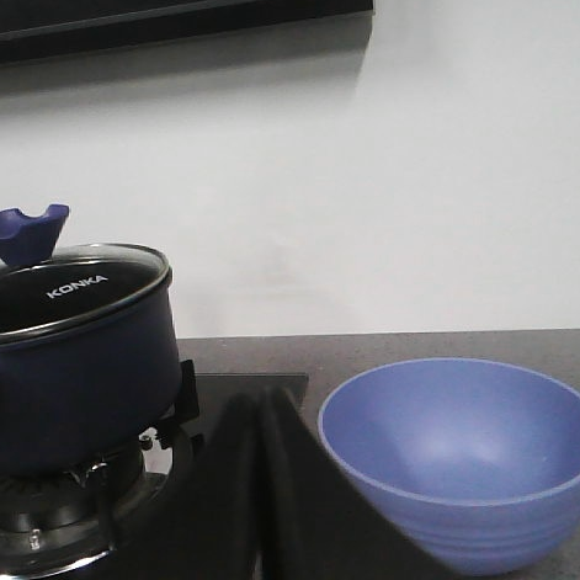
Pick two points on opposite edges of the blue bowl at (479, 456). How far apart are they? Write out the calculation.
Real span ≈ 14.6 cm
Edge pixels: (378, 368), (573, 530)
Apparent span = √((573 − 378)² + (530 − 368)²) = 254 px
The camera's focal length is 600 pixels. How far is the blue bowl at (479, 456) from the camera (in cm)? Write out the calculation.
Distance = focal length × real span / apparent span = 600 × 14.6 / 254 = 34.5 cm
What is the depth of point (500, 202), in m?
0.56
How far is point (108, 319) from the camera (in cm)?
33.6
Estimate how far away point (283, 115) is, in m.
0.57
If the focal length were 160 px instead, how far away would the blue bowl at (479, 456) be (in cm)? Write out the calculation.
Distance = focal length × real span / apparent span = 160 × 14.6 / 254 = 9.2 cm
